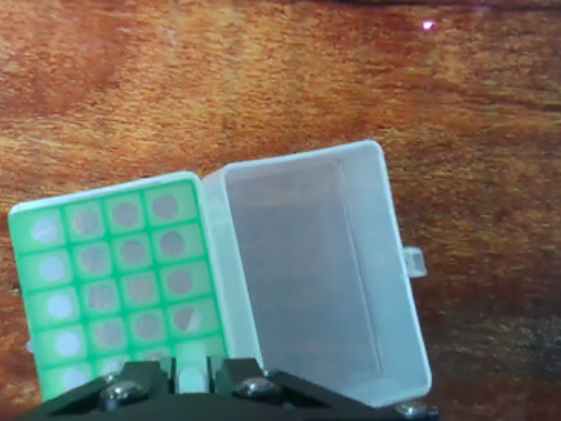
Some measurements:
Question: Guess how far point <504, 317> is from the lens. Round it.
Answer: 50 cm

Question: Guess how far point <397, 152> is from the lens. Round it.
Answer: 49 cm

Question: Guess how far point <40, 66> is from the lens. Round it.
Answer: 46 cm

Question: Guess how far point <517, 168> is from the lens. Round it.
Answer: 49 cm

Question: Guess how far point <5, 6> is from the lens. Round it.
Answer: 45 cm

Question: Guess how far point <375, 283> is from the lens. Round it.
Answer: 48 cm

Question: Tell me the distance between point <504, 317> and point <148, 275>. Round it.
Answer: 27 cm

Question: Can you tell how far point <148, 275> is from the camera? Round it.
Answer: 34 cm

